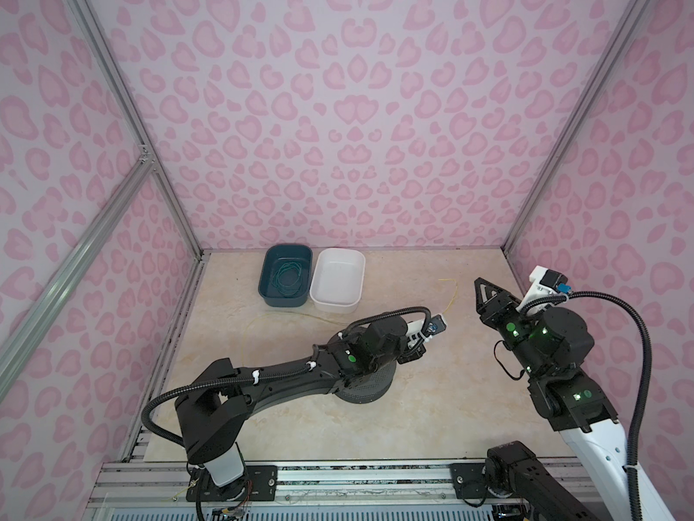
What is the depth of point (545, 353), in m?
0.49
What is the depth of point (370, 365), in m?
0.60
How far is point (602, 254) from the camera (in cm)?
84.6
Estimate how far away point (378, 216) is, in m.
1.15
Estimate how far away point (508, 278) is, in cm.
115.2
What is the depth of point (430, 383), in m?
0.91
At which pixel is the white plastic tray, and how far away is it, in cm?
(338, 278), 116.0 cm
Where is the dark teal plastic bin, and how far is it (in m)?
(286, 279), 1.163 m
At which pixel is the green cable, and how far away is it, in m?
(289, 291), 1.093 m
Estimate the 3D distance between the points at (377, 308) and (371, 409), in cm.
32.4
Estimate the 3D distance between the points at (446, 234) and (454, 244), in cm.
6.7
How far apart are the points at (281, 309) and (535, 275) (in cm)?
71.8
